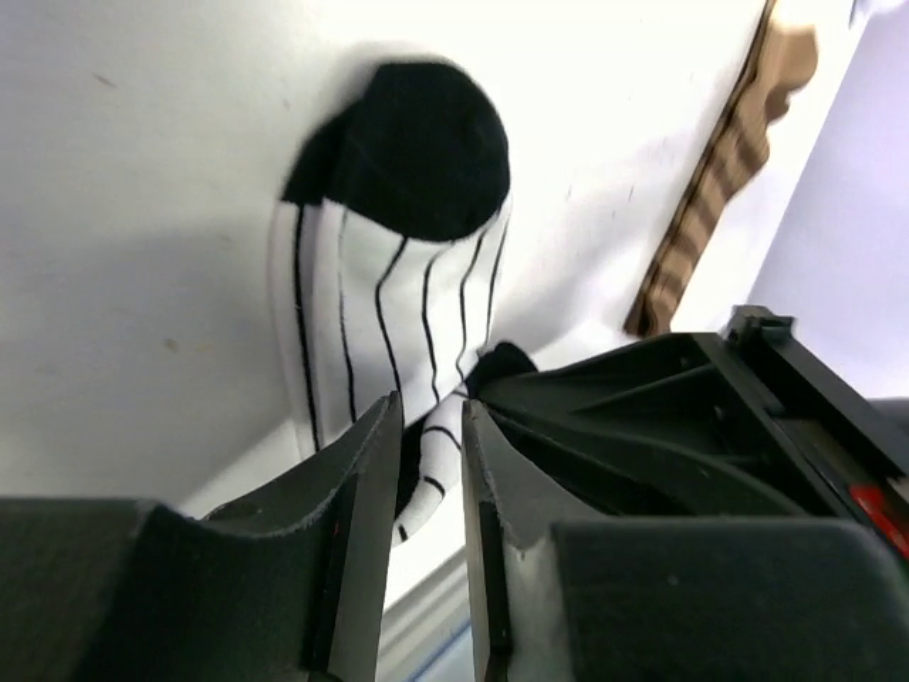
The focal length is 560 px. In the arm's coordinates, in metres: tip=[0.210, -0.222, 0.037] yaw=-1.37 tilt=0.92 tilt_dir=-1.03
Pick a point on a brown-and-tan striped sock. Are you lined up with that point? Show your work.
Brown-and-tan striped sock: at (781, 63)
Going straight down, the gripper lands at: (374, 378)
Error right in the image ≈ 0.324 m
Error up in the image ≈ 0.049 m
Image right, in the arm's axes = (cos(yaw), sin(yaw)) = (cos(-1.37), sin(-1.37)) = (0.199, -0.980)
Image up, in the arm's axes = (-sin(yaw), cos(yaw)) = (0.980, 0.199)
Move = error right × image right + error up × image up = 0.324 × (0.199, -0.980) + 0.049 × (0.980, 0.199) = (0.112, -0.308) m
New position = tip + move = (0.210, -0.222) + (0.112, -0.308) = (0.322, -0.530) m
Distance to move = √(0.112² + (-0.308)²) = 0.328 m
Lined up (within 0.02 m)? 0.328 ≥ 0.02, so no
